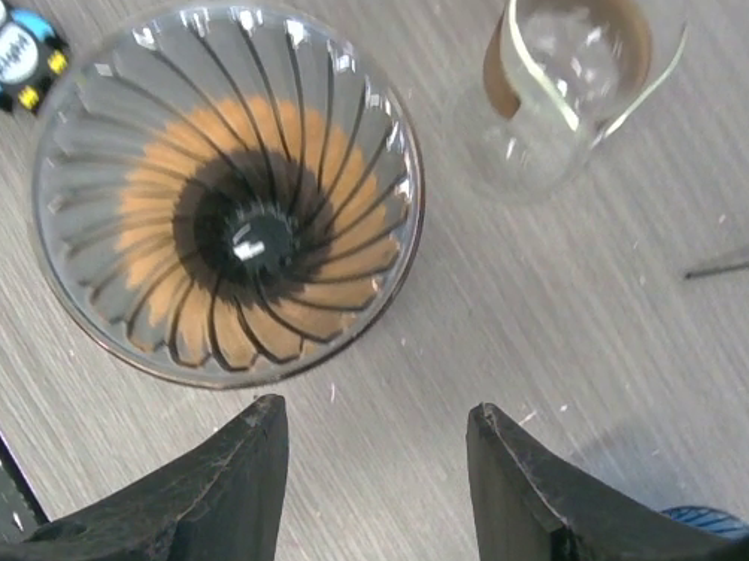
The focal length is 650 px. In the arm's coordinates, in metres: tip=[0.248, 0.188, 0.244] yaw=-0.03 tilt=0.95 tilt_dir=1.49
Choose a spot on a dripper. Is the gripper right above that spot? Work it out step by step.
Dripper: pixel (360, 166)
Spot straight below the gripper: (350, 398)
Error right in the picture ≈ -0.001 m
Error up in the picture ≈ 0.077 m
Picture right, in the arm's axes = (cos(yaw), sin(yaw)) = (cos(-0.03), sin(-0.03)) = (1.000, -0.030)
Picture up, in the arm's axes = (-sin(yaw), cos(yaw)) = (0.030, 1.000)
Move = error right · picture right + error up · picture up = -0.001 · (1.000, -0.030) + 0.077 · (0.030, 1.000) = (0.001, 0.077) m
Goal = tip + move = (0.248, 0.188) + (0.001, 0.077) = (0.249, 0.265) m
Length of the move = √(0.001² + 0.077²) = 0.077 m
Lined up (within 0.02 m)? 0.077 ≥ 0.02, so no
